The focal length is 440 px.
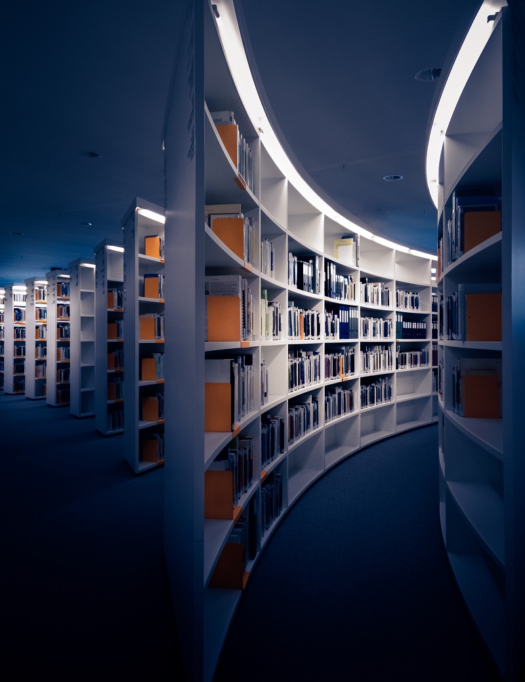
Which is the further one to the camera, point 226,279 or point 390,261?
point 390,261

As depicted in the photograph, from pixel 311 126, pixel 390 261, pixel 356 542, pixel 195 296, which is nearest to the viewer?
pixel 195 296

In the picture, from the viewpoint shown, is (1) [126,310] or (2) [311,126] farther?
(1) [126,310]

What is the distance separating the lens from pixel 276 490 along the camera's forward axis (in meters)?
3.05

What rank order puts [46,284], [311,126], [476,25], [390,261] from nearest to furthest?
[476,25]
[311,126]
[390,261]
[46,284]

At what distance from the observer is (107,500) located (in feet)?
11.7

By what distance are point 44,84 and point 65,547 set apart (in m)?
2.99

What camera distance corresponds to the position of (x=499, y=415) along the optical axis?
7.35 feet

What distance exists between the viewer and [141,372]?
4512mm

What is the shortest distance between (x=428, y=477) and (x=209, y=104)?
12.0 ft

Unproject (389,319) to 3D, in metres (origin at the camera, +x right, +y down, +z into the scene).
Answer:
(1.71, -0.30, 5.98)

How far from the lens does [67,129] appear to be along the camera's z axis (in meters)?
3.57

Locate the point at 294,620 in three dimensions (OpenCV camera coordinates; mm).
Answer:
(145, 1273, 2020)

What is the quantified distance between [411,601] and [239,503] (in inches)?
38.4

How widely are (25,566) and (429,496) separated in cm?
298

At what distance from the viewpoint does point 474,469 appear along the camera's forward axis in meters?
2.45

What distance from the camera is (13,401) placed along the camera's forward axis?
9570 mm

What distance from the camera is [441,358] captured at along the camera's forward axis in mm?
2883

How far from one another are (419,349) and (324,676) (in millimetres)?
5609

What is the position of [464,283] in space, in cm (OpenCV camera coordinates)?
(109, -31, 238)

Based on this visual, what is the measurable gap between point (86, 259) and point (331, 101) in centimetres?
567

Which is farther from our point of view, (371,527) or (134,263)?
(134,263)

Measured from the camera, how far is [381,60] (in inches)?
101
